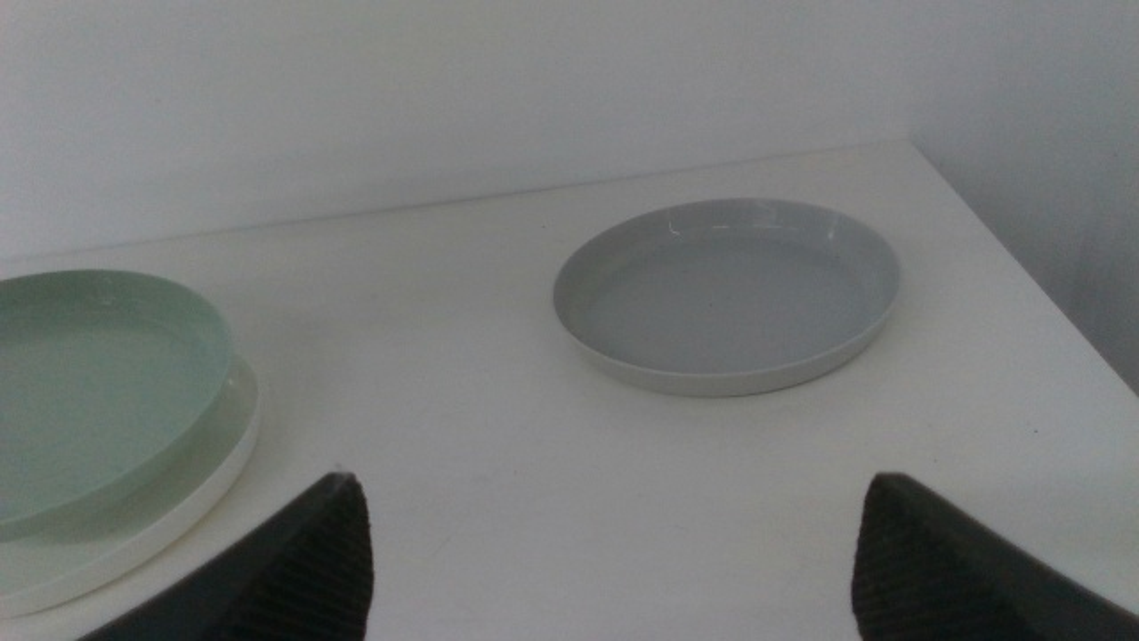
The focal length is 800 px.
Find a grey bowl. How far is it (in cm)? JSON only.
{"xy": [730, 292], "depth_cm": 45.2}
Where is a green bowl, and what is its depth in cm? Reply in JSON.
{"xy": [88, 385], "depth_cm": 45.4}
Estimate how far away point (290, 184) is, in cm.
63.4
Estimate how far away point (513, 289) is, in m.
0.499
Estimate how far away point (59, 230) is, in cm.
66.1
